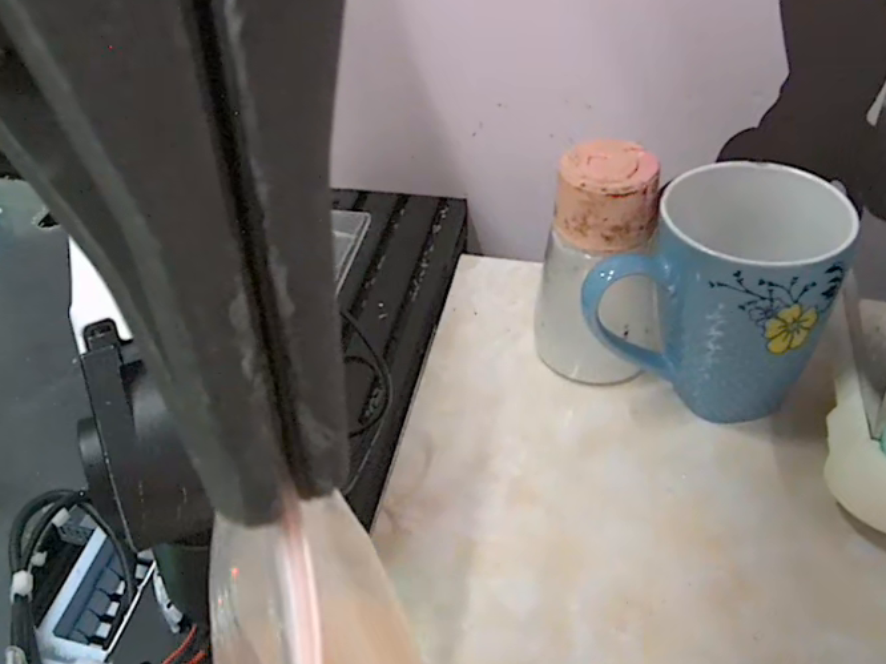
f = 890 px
Right or left? Which way must the blue mug at x=749, y=260 be moved for it to appear horizontally centred in the photo? left
Is the blue mug at x=749, y=260 slimmer than 5 centimetres? No.
